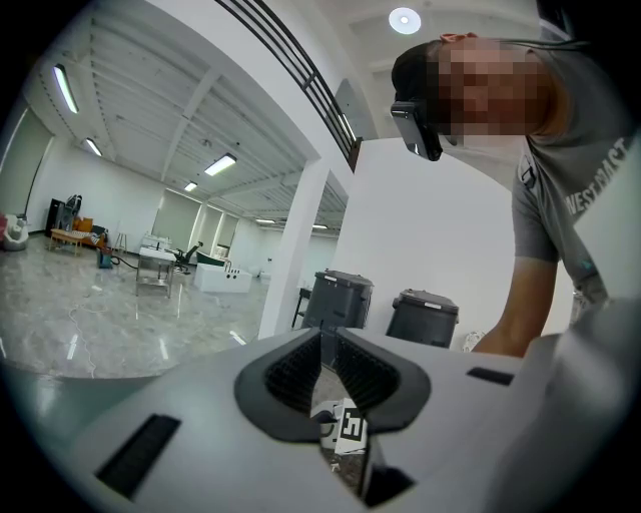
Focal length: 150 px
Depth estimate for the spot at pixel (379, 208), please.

230 cm

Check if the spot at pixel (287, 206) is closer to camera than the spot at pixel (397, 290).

no

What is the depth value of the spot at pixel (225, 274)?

373 cm

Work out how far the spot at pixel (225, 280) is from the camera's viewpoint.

374 cm

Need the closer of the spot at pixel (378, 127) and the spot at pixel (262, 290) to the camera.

the spot at pixel (378, 127)

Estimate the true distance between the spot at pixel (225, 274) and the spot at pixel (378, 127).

593 cm

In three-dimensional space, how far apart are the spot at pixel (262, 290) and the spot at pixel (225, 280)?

163 cm

